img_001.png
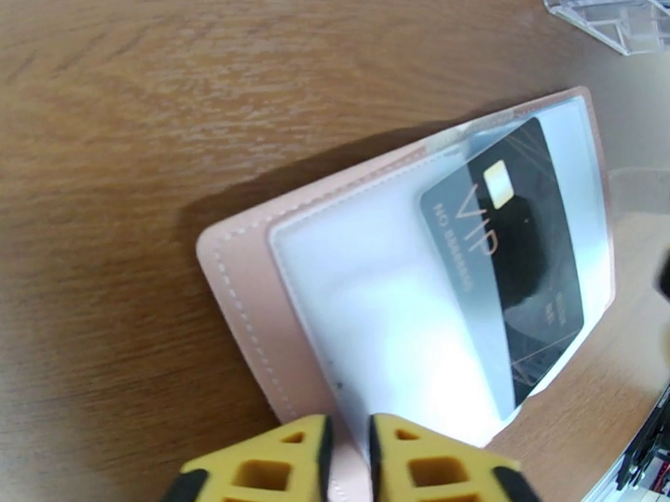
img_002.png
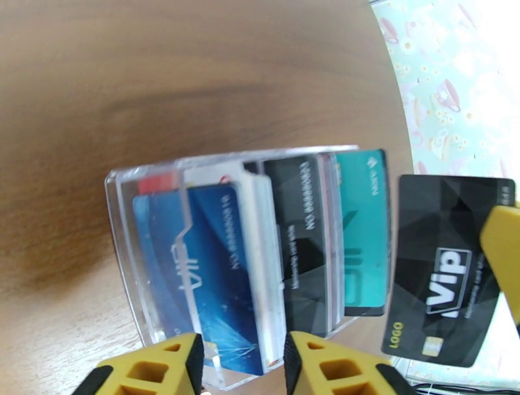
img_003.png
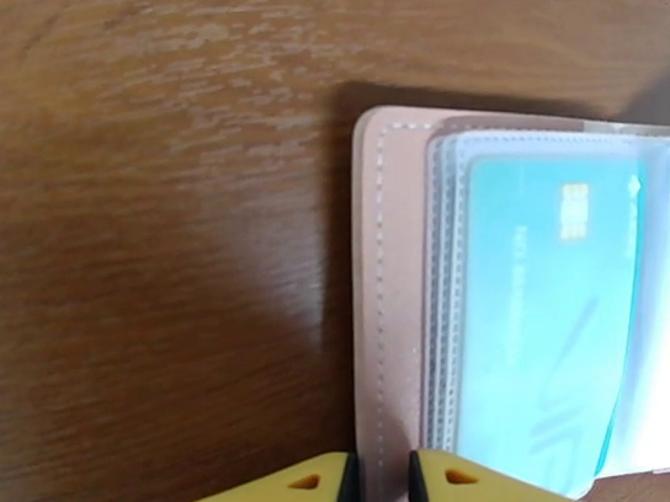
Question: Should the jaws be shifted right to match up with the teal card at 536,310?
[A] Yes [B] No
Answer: A

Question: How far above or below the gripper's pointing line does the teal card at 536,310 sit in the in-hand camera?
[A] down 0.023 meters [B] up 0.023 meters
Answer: B

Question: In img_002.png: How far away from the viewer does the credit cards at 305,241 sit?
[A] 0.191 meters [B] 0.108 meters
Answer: B

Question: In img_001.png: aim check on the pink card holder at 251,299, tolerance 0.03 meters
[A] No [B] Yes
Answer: A

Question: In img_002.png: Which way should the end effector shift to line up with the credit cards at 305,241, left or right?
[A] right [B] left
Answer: A

